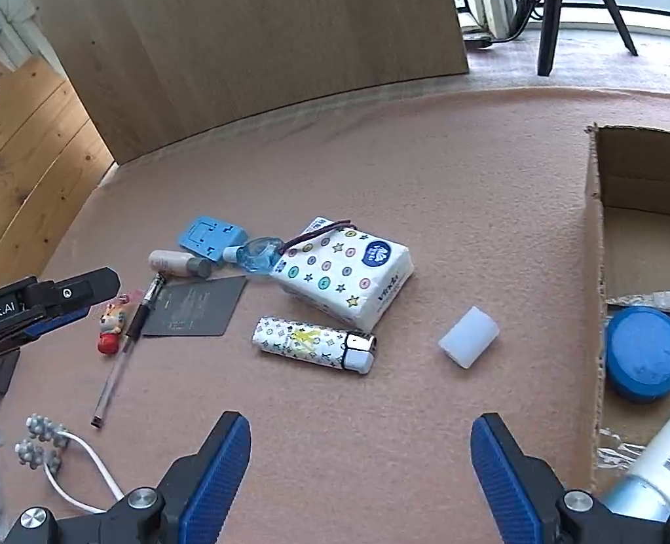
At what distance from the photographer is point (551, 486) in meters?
0.069

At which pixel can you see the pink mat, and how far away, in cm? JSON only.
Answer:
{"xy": [357, 174], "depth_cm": 33.1}

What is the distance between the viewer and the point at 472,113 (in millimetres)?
329

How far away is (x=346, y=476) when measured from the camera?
0.192 meters

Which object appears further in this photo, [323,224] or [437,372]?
[323,224]

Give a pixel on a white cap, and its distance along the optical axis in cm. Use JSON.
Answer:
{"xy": [469, 338], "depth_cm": 20.2}

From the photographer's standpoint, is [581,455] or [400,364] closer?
[581,455]

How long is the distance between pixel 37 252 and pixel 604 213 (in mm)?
683

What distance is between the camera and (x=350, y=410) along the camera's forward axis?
214 millimetres

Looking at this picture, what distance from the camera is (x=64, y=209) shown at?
54.2cm

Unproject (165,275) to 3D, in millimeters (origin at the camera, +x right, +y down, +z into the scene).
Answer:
(-155, 1, 349)

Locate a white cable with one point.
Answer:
(96,459)

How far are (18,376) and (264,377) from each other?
0.381 m

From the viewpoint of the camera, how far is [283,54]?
0.419 metres

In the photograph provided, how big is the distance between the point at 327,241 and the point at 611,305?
174 mm

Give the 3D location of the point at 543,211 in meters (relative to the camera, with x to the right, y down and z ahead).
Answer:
(0.138, -0.043, 0.243)

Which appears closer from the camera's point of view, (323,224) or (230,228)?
(323,224)

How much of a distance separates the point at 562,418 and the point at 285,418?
153 mm

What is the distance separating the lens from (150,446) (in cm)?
24.8

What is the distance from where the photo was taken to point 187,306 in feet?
1.029

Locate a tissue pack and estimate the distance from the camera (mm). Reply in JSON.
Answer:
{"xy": [351, 272], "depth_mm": 234}

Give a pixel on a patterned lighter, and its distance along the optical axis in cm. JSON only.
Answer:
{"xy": [315, 344], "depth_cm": 23.5}

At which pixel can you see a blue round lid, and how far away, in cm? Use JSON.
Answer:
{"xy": [646, 354], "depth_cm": 14.9}
